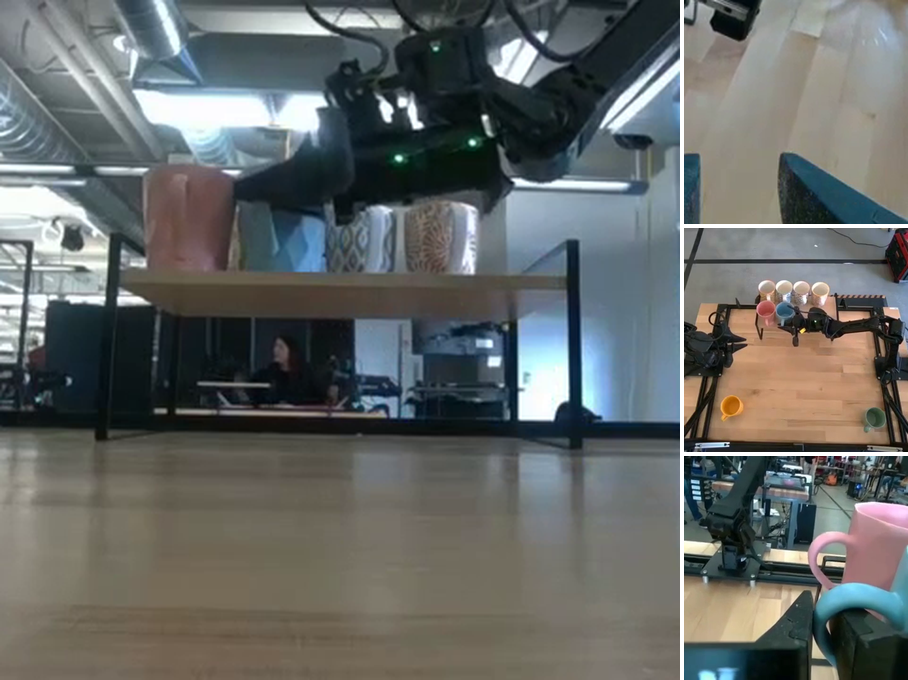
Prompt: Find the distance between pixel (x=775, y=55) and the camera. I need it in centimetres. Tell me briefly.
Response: Approximately 59.8cm.

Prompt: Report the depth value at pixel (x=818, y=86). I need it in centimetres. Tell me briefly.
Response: It's about 58.1cm away.

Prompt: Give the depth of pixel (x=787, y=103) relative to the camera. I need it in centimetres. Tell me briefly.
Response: The depth is 54.7cm.

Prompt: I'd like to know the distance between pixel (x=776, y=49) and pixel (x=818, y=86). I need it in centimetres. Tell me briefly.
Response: Around 8.4cm.

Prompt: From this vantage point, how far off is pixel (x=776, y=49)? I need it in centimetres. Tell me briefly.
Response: 60.7cm from the camera.

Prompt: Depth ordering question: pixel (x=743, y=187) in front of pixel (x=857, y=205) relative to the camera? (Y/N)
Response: N

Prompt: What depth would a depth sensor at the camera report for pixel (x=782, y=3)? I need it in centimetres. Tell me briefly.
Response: Close to 68.2cm.

